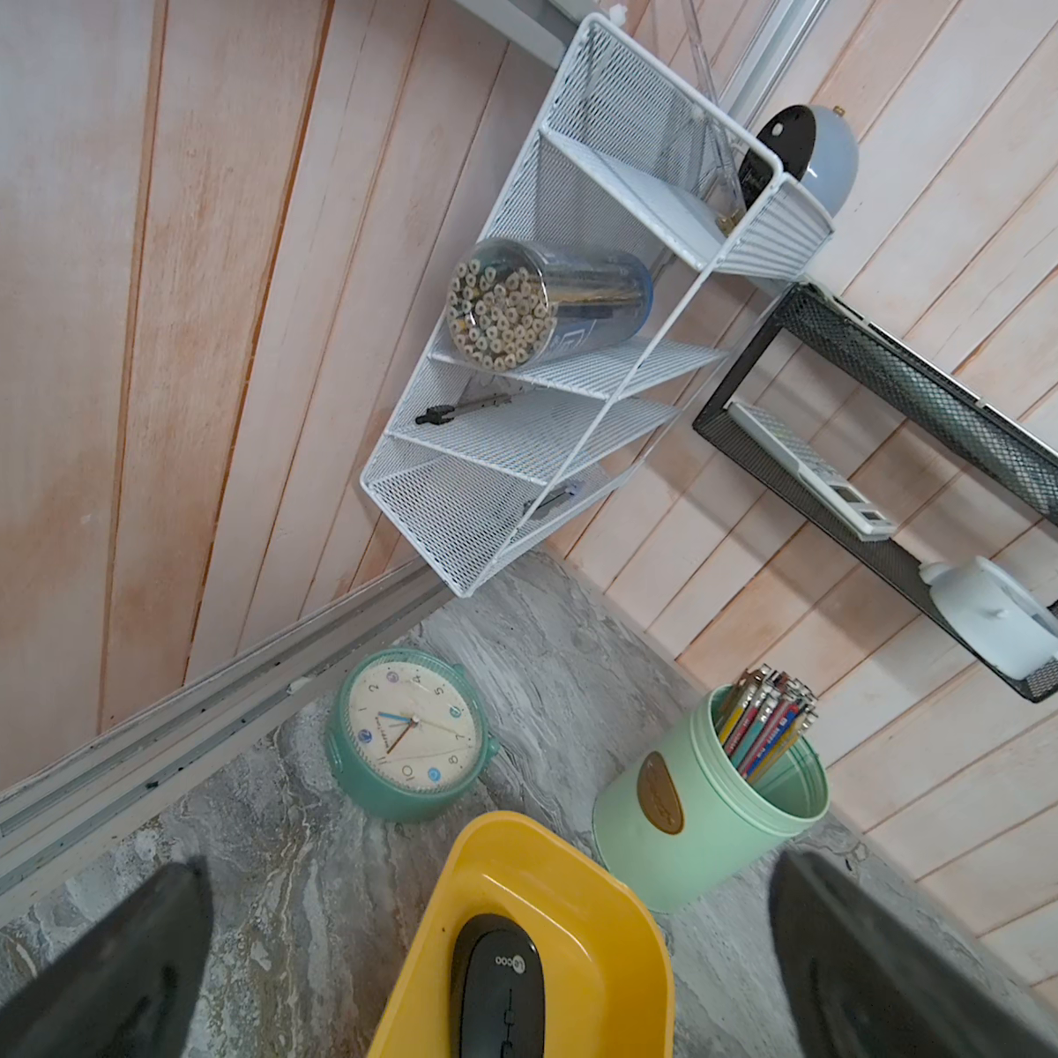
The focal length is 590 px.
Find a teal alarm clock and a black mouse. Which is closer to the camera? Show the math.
Teal alarm clock: pixel (408, 743), depth: about 44.2 cm
Black mouse: pixel (496, 1019), depth: about 34.6 cm
Compare the depths: 34.6 < 44.2
Closer to the camera: black mouse
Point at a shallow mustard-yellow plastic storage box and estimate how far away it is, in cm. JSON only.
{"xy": [514, 872], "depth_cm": 42.8}
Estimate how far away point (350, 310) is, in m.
0.352
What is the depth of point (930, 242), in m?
0.502
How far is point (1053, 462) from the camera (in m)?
0.439
